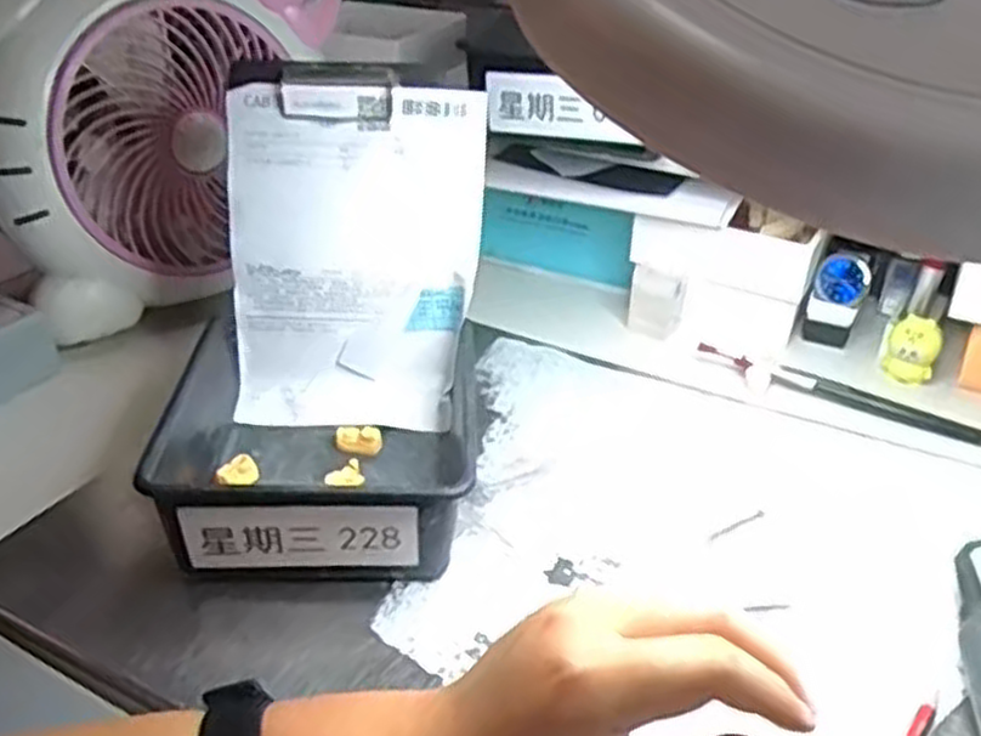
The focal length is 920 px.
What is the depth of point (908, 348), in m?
0.628
